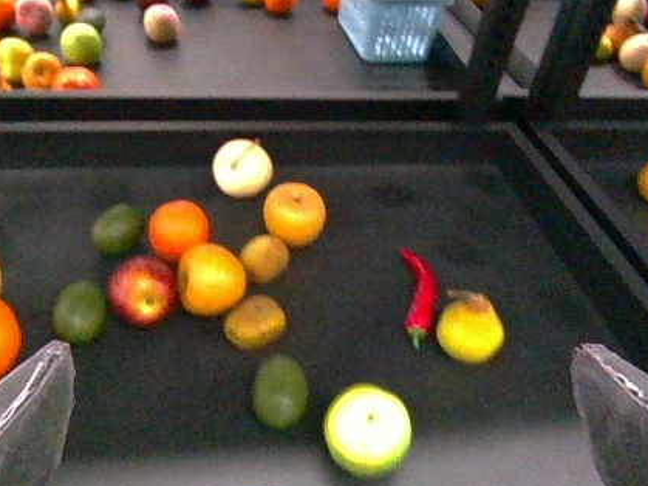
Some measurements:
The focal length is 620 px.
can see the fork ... no
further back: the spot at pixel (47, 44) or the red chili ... the spot at pixel (47, 44)
